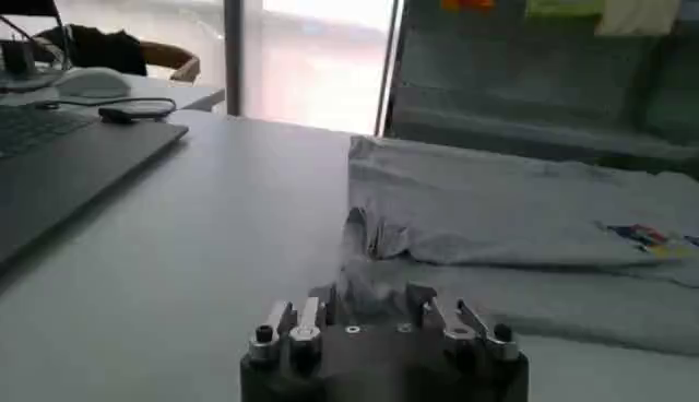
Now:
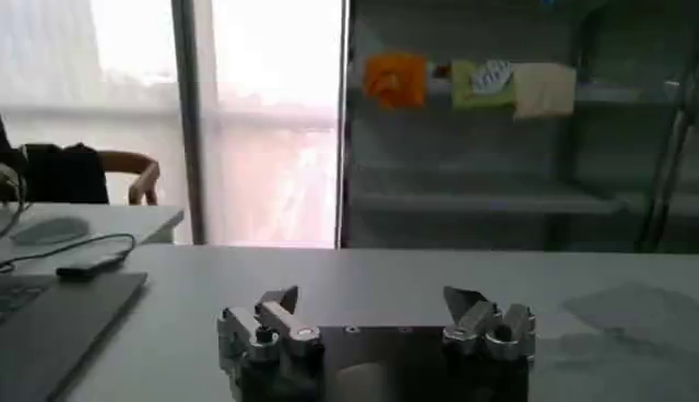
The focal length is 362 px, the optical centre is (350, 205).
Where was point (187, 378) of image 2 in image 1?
[225, 210]
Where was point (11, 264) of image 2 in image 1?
[57, 105]
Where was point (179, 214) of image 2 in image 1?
[219, 93]
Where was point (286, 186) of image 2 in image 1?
[326, 99]
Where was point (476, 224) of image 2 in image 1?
hidden
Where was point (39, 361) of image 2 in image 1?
[83, 173]
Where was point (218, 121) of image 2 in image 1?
[262, 25]
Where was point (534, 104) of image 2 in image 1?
[624, 19]
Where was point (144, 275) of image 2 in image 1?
[185, 129]
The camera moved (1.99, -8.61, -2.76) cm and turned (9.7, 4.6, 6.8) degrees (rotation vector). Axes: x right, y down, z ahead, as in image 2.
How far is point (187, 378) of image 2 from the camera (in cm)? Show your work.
In image 1: (225, 210)
Lens distortion: small
Without the rotation = (225, 210) rotated by (-9.7, -4.6, -6.8) degrees = (194, 291)
Shift in y = 291 − 378 = -87 px
Pixels from centre = 291 − 205 = 86 px
Depth = (focal length × move down − pixels from centre × move ahead) / shift = (362 × (-8.61) − 86 × (-2.76)) / (-87) = (-3116.82 − (-237.36)) / (-87) = -2879.46 / (-87) = 33.1 cm
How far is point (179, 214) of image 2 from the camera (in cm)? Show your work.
In image 1: (219, 93)
Lens distortion: small
Without the rotation = (219, 93) rotated by (-9.7, -4.6, -6.8) degrees = (181, 172)
Shift in y = 172 − 214 = -42 px
Pixels from centre = 172 − 205 = -33 px
Depth = (focal length × move down − pixels from centre × move ahead) / shift = (362 × (-8.61) − (-33) × (-2.76)) / (-42) = (-3116.82 − 91.08) / (-42) = -3207.9 / (-42) = 76.4 cm
